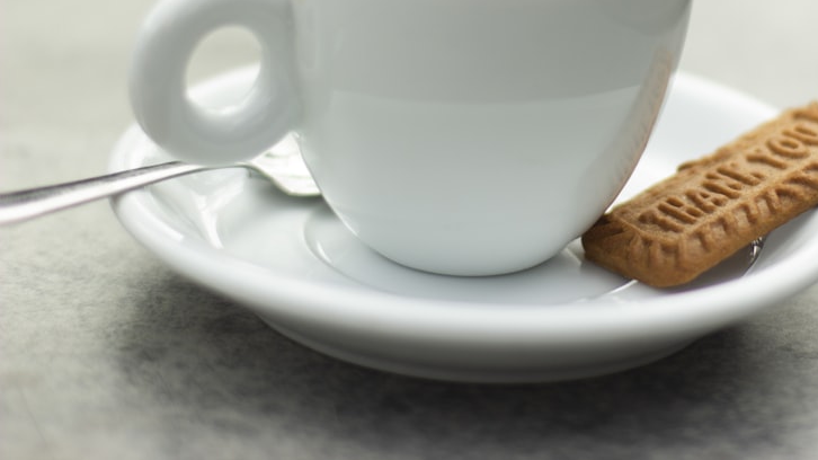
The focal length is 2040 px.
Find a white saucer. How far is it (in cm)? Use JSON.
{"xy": [471, 312], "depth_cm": 36.0}
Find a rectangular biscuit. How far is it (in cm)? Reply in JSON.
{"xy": [736, 195], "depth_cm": 41.3}
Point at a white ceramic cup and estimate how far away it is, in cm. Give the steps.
Pixel: (436, 60)
Opposite edges: (130, 73), (679, 51)
Apparent span = sqrt((679 - 130)^2 + (73 - 51)^2) = 549 px
Actual span: about 10.5 cm
Distance = focal length * actual span / apparent span = 2040 * 10.5 / 549 = 39.0 cm
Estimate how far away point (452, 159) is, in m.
0.385
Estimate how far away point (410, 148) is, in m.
0.385
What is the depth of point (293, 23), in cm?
39.3
